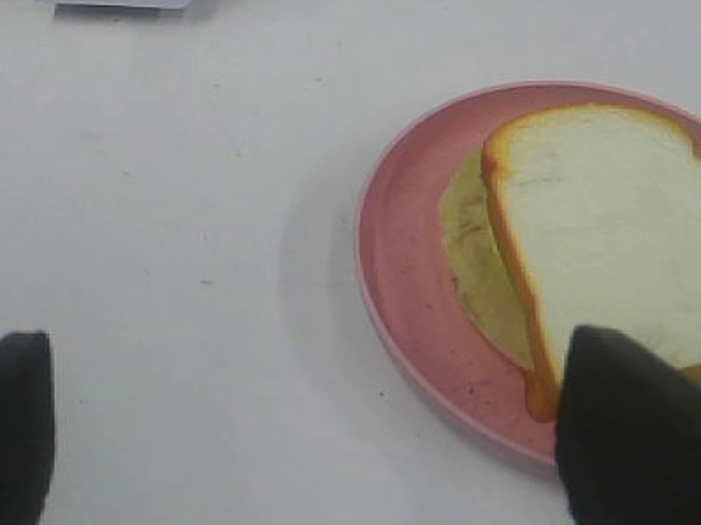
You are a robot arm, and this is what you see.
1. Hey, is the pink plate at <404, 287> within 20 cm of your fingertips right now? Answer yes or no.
No
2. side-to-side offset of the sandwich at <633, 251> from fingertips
13.9 cm to the right
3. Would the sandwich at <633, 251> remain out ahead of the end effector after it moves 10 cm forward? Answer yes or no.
Yes
